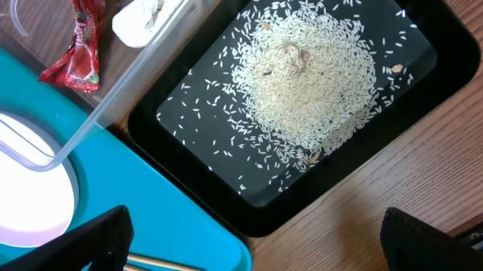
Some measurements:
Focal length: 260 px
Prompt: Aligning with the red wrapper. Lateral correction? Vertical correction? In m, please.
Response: That's 0.192 meters left and 0.008 meters up.

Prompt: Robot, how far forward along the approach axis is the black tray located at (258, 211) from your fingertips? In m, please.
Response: The black tray located at (258, 211): 0.166 meters.

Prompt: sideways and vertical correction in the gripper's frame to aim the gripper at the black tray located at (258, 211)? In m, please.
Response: It's 0.003 meters right and 0.150 meters down.

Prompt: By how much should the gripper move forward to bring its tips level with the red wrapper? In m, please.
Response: The red wrapper: 0.194 meters.

